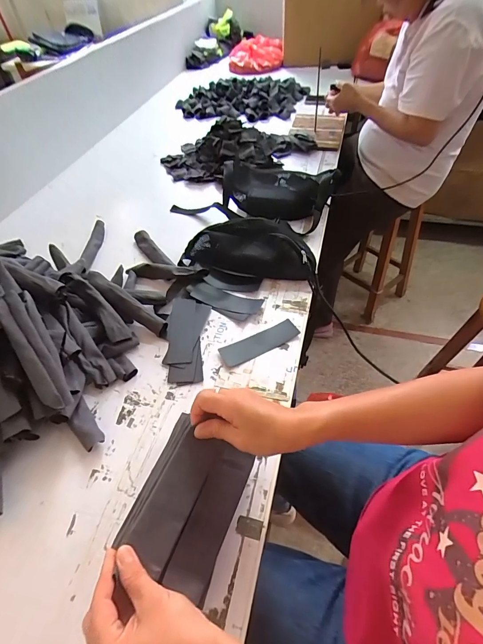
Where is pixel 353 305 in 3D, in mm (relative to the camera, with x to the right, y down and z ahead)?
(549, -82, 1707)

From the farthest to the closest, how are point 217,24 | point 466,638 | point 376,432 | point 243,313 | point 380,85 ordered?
point 217,24, point 380,85, point 243,313, point 376,432, point 466,638

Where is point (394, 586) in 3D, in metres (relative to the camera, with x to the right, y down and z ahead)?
(0.129, 0.224, 0.293)

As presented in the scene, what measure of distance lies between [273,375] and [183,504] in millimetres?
264

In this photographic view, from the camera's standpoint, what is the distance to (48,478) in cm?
49.4

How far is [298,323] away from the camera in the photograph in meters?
0.66

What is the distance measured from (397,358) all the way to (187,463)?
53.66 inches

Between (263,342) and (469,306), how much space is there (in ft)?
5.23

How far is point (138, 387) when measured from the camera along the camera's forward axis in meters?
0.59

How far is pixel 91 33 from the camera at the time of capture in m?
2.12

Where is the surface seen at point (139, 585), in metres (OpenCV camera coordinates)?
(-0.091, 0.234, 0.309)

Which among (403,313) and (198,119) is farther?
(403,313)

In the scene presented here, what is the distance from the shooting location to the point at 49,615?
15.45 inches

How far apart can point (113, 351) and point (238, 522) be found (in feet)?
1.14

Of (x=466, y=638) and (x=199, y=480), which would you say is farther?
(x=199, y=480)

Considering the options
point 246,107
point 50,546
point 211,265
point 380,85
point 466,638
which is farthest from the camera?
point 246,107

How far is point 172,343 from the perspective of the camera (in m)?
0.64

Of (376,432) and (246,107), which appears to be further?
(246,107)

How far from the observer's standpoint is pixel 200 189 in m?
1.01

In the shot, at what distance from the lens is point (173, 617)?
29.0 cm

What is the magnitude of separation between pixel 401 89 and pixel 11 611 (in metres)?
1.33

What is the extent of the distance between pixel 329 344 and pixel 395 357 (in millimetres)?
289

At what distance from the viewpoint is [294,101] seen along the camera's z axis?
1369 millimetres
